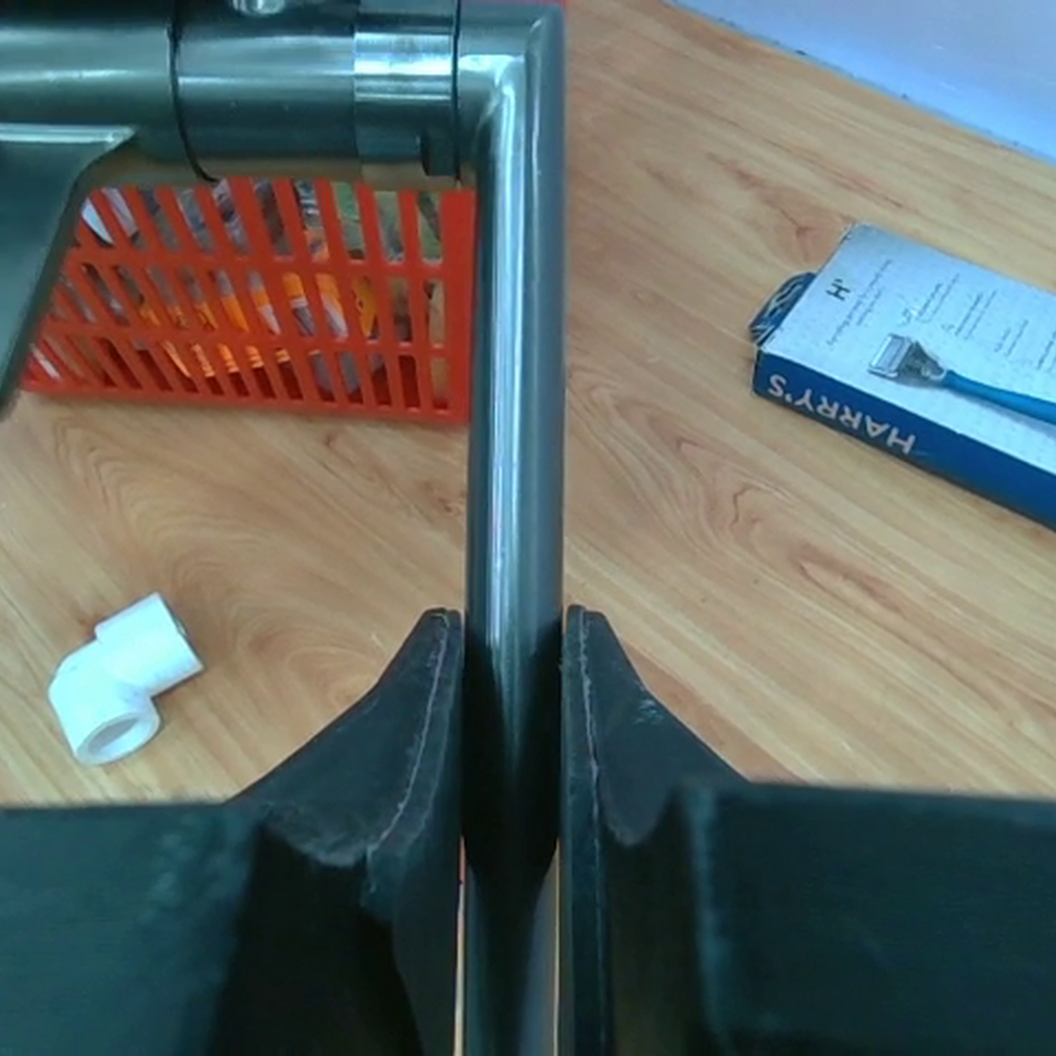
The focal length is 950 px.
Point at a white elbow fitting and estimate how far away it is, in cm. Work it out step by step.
Location: (133, 661)
Opposite edges: (95, 634), (153, 735)
Size in the image = sqrt((153 - 95)**2 + (735 - 634)**2) = 116 px
Actual size ~ 4.7 cm
Distance from the camera = focal length * actual size / size in the image = 950 * 4.7 / 116 = 38.5 cm
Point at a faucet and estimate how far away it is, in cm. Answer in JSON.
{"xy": [392, 93], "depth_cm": 13.1}
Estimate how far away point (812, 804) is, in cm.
3.4
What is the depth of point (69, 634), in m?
0.417
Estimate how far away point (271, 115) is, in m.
0.134
